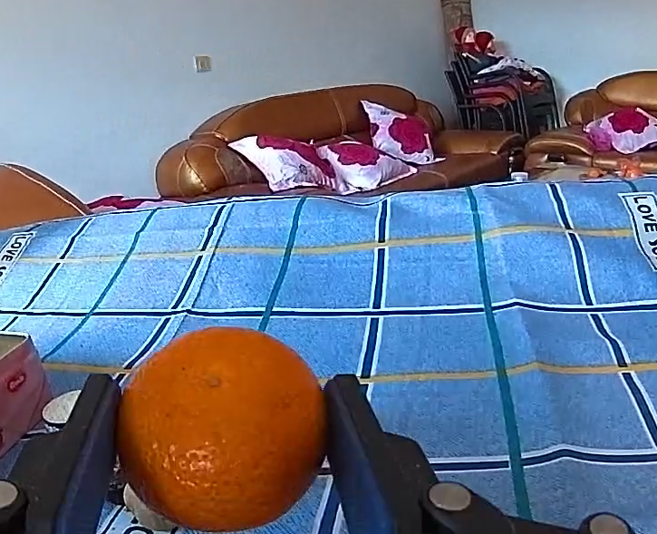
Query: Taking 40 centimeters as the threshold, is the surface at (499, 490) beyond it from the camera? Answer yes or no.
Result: No.
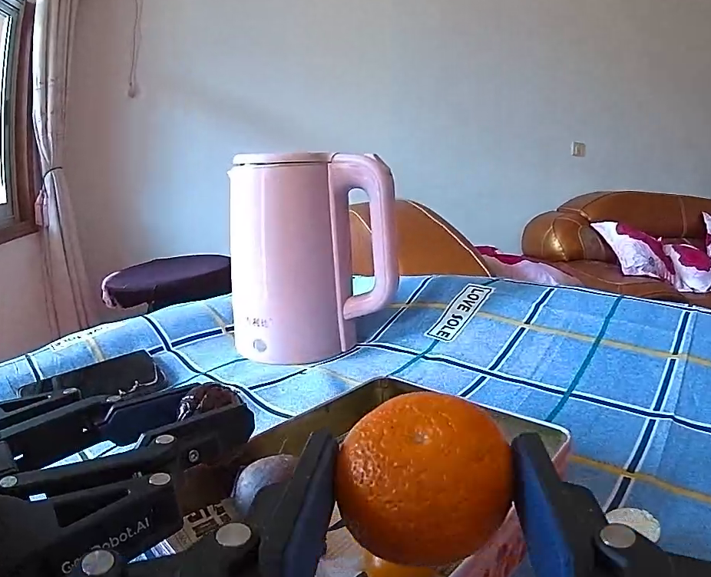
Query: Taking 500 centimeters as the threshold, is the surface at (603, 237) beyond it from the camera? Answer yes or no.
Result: No.
